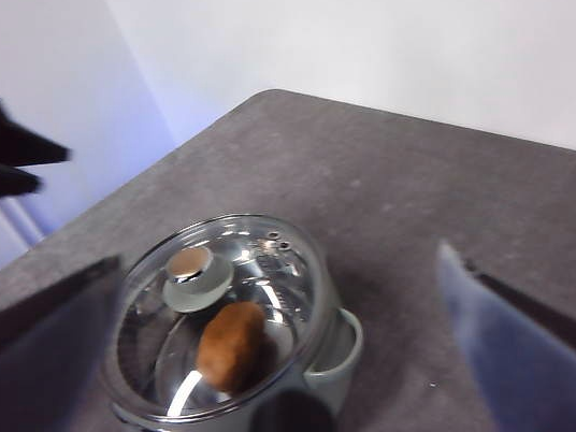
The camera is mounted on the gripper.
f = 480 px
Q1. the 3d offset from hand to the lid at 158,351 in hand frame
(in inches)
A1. 5.3 inches to the left, then 11.8 inches down, then 12.0 inches forward

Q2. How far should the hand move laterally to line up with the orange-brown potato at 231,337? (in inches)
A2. 2.0 inches to the left

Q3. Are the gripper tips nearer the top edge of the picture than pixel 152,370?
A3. yes

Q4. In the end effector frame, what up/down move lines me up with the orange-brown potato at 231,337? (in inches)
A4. 9.9 inches down

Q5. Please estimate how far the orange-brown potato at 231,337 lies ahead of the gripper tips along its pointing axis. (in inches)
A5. 10.6 inches

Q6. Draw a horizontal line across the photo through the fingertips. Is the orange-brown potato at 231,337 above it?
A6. no

